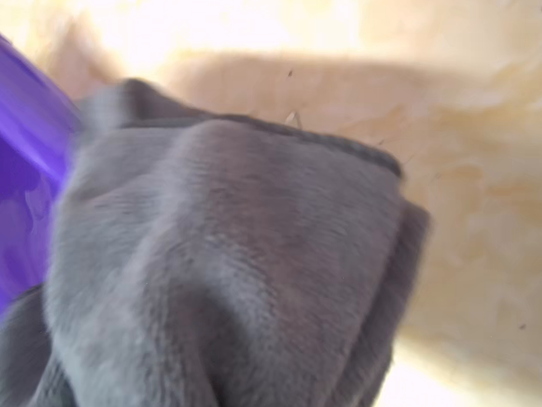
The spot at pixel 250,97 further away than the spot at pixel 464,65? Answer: Yes
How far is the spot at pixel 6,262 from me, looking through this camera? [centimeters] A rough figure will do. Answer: 15 cm
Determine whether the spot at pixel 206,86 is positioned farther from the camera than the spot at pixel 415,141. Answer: Yes
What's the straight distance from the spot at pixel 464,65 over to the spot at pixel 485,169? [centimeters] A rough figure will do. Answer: 4 cm
